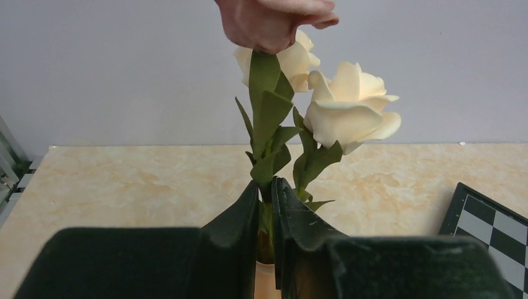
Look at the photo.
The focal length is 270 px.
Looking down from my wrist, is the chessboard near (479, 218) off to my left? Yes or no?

no

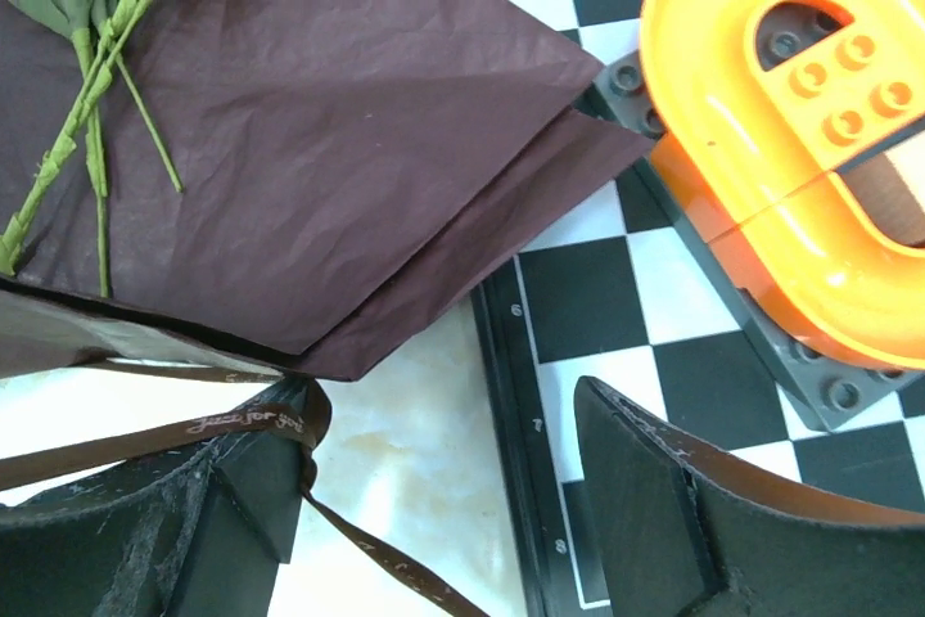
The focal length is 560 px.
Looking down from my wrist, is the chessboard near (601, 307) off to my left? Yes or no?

no

